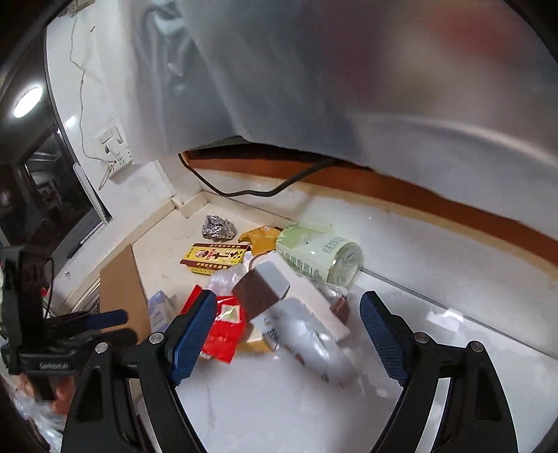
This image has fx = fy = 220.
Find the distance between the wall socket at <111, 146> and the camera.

approximately 0.489 meters

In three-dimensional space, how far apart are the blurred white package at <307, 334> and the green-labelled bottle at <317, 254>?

approximately 0.113 meters

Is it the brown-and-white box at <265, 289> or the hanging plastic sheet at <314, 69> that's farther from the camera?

the brown-and-white box

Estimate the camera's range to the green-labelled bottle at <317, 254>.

approximately 0.255 meters

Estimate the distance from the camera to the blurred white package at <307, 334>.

approximately 0.159 meters

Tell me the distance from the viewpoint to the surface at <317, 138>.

approximately 0.160 meters

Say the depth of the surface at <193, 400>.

approximately 0.208 meters

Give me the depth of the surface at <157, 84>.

approximately 0.226 meters

